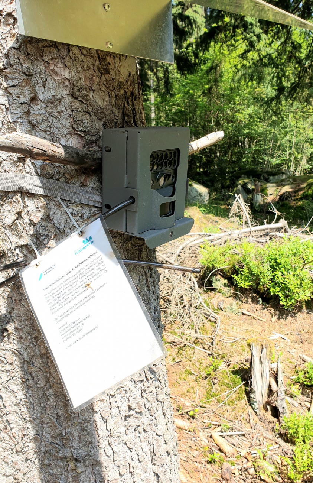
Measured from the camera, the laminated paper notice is 72.3 cm away.
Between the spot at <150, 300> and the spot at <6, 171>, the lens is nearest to the spot at <6, 171>.
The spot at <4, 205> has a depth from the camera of 77.9 cm.
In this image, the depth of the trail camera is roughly 76.8 cm.
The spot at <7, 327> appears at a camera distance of 81.3 cm.
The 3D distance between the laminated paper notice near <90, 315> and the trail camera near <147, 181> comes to 20.4 cm.
